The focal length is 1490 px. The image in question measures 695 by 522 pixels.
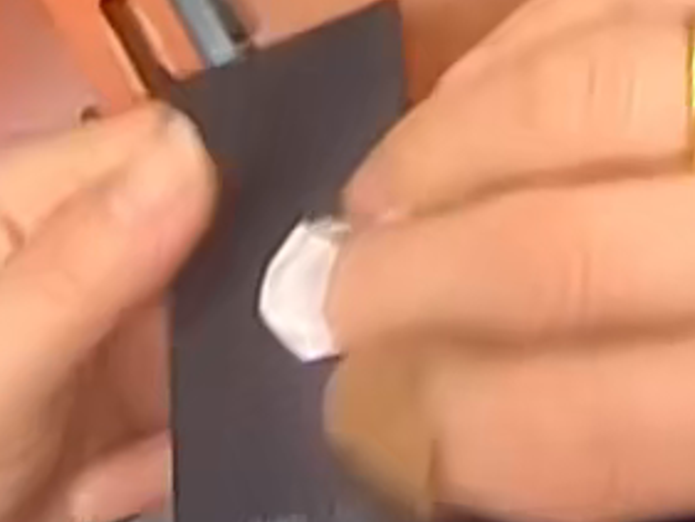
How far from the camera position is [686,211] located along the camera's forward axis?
0.165 meters

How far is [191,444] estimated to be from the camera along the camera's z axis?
0.219m

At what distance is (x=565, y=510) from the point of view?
157mm

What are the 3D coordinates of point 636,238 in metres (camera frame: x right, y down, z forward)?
(0.033, -0.002, 0.166)

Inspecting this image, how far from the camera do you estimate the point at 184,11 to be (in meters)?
0.293

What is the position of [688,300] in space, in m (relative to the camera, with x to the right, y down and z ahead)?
(0.038, 0.004, 0.163)

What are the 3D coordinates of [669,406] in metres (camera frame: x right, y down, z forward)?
(0.034, 0.015, 0.156)

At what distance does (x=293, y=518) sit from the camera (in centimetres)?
20.6

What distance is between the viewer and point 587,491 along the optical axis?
6.14 inches

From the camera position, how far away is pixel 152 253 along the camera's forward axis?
0.700 feet

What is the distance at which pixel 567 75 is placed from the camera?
0.166 m

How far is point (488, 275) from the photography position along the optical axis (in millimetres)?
175
